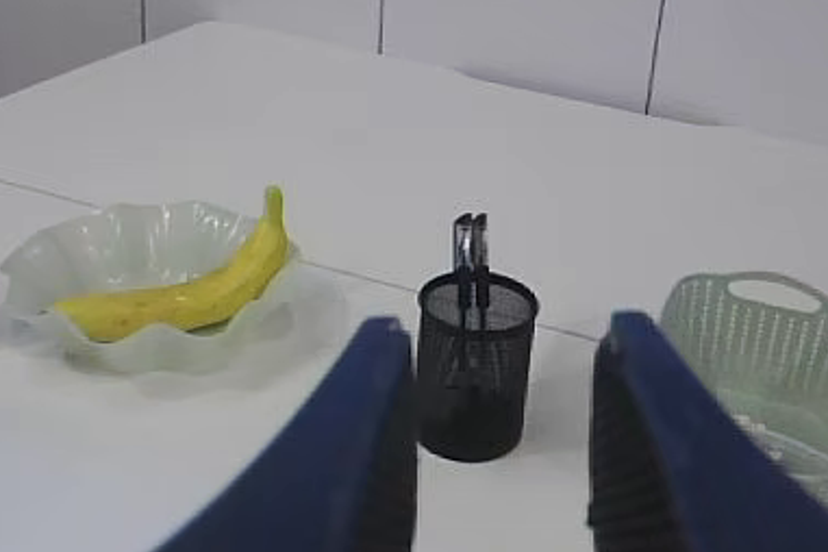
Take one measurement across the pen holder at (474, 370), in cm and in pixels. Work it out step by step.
Actual size ≈ 10.9 cm
Opposite edges: (471, 462), (479, 299)
Size in pixels = √((479 − 471)² + (462 − 299)²) = 163 px
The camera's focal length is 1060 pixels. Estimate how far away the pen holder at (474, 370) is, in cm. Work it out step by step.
Depth = focal length × actual size / size in pixels = 1060 × 10.9 / 163 = 70.9 cm
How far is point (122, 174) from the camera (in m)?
1.108
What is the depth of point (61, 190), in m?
1.063
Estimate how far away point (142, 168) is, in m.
1.129
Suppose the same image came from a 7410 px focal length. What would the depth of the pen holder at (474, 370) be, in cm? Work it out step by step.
Depth = focal length × actual size / size in pixels = 7410 × 10.9 / 163 = 495.5 cm
